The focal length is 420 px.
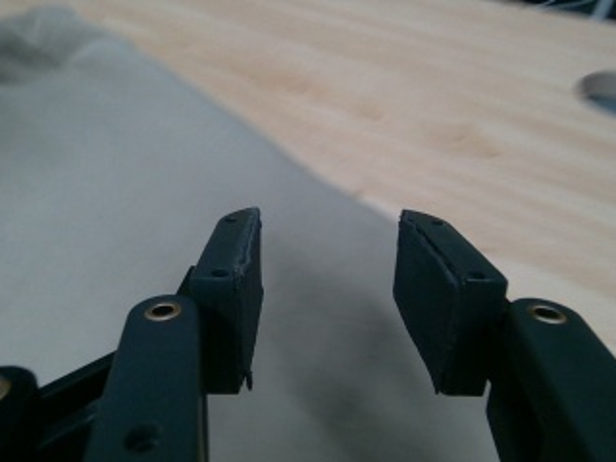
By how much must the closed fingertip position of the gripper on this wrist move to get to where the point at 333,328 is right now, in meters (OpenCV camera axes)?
(0.005, 0.029, 0.049)

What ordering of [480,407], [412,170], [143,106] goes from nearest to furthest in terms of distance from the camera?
1. [480,407]
2. [412,170]
3. [143,106]

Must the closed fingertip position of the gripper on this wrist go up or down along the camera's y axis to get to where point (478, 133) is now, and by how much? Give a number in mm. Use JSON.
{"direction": "up", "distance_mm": 62}

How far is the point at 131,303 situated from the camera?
174 mm

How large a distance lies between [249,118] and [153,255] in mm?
107

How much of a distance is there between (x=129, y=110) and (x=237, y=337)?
0.22 m

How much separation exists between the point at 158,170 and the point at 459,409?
18.0 centimetres

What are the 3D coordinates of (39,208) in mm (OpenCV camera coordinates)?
(-138, -11, 209)

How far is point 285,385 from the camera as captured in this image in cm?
14.3

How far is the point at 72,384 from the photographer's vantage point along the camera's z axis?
0.214 feet

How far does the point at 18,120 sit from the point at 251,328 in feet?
0.82

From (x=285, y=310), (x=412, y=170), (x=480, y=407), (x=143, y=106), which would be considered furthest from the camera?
(x=143, y=106)

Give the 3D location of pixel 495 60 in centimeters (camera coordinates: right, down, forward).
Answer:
(12.2, -11.1, 27.5)

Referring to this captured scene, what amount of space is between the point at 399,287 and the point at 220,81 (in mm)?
218

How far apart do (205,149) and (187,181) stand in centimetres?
2.6

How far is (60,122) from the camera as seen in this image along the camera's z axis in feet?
0.82

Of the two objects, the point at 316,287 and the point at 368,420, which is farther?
the point at 316,287

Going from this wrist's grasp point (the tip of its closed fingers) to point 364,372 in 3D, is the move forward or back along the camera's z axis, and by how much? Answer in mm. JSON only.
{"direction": "forward", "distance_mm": 33}

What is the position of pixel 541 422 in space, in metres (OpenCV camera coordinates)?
(0.032, 0.026, 0.058)

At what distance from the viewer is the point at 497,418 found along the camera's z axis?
0.247 ft

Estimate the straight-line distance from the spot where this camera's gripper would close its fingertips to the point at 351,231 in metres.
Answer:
0.08

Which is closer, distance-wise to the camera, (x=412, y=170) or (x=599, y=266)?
(x=599, y=266)

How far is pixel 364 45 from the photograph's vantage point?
295 millimetres

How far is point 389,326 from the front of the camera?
160mm

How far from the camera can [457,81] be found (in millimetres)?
264

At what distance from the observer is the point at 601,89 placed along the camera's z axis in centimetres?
25.2

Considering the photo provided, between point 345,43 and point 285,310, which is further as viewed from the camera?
point 345,43
